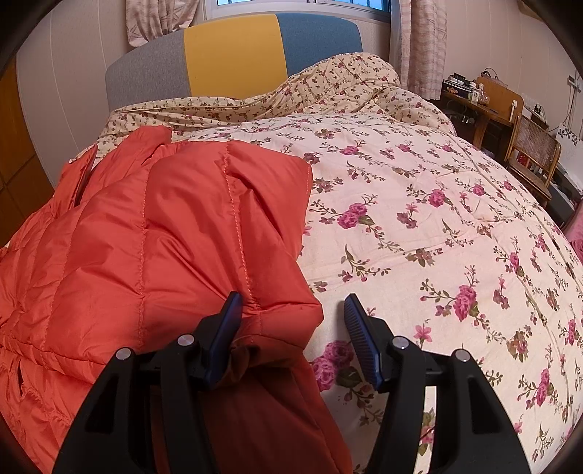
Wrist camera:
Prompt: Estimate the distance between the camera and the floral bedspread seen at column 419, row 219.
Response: 6.7 inches

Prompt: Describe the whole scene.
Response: A bedroom is seen from a gripper whose dark fingers reach in from the bottom edge. A bed with pale, flower-patterned fabric has a large heap of shiny red material on its left side. Behind it are a grey, yellow and blue panel and a window with curtains, and a small wooden piece of furniture with items on it stands at the upper right.

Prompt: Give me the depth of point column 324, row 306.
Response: 5.0 inches

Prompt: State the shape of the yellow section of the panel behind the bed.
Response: Roughly rectangular

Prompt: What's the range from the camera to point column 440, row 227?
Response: 6.5 inches

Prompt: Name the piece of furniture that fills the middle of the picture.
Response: A bed

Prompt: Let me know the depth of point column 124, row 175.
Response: 7.4 inches

